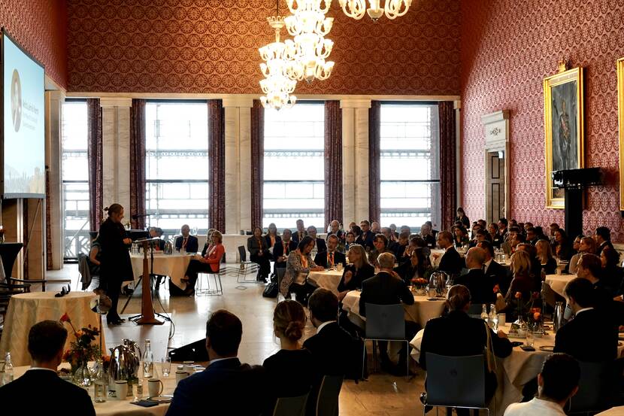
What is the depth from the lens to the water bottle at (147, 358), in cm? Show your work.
Opposite edges: (147, 339), (148, 378)
True size across the line of sight: about 24.4 cm
Apparent size = sqrt((148 - 147)^2 + (378 - 339)^2) = 39 px
Focal length: about 1000 px
Distance from the camera = focal length * true size / apparent size = 1000 * 24.4 / 39 = 625.6 cm
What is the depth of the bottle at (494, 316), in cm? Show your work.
Opposite edges: (493, 304), (493, 331)
True size across the line of sight: about 22.8 cm
Apparent size = 331 - 304 = 27 px
Distance from the camera = focal length * true size / apparent size = 1000 * 22.8 / 27 = 844.4 cm
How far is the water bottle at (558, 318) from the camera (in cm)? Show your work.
Opposite edges: (560, 301), (556, 331)
True size across the line of sight: about 25.0 cm
Apparent size = sqrt((560 - 556)^2 + (331 - 301)^2) = 30 px
Distance from the camera = focal length * true size / apparent size = 1000 * 25.0 / 30 = 833.3 cm
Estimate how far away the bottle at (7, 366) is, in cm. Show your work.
Opposite edges: (9, 352), (3, 385)
True size across the line of sight: about 20.1 cm
Apparent size = sqrt((9 - 3)^2 + (385 - 352)^2) = 34 px
Distance from the camera = focal length * true size / apparent size = 1000 * 20.1 / 34 = 591.2 cm
